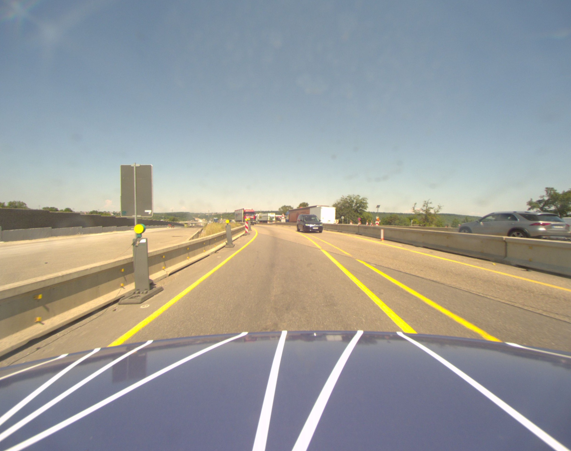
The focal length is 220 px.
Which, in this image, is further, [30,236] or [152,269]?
[30,236]

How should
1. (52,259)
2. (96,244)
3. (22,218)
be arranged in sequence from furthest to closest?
(22,218) > (96,244) > (52,259)

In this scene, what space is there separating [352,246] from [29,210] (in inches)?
1906

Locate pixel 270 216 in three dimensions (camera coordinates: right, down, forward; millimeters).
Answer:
(-4639, -2728, 69410)

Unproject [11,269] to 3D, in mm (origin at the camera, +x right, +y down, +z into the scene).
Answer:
(-13706, 2174, 11210)

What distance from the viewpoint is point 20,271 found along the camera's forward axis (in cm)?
1064

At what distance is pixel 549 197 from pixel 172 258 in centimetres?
7191

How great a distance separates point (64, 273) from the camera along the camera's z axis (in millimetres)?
10152

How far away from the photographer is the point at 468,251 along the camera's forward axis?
7906 mm

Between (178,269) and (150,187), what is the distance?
375 cm

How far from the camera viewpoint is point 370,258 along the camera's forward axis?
27.6ft

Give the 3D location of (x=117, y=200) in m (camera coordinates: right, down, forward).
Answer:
(-6.39, -0.95, 8.49)

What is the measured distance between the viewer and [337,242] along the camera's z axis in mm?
13644

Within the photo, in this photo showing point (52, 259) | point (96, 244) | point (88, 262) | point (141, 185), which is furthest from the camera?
point (96, 244)

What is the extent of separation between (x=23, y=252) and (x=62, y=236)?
81.7ft

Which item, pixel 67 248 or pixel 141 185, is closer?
pixel 141 185

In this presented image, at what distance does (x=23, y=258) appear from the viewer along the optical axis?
1486 centimetres

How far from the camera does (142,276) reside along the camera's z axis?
14.6 feet

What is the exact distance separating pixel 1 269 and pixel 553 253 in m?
21.5

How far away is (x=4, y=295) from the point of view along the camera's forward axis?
7062 mm

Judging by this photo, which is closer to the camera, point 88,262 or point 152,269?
point 152,269

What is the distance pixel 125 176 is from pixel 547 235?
60.4ft

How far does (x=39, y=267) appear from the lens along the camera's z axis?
37.4ft
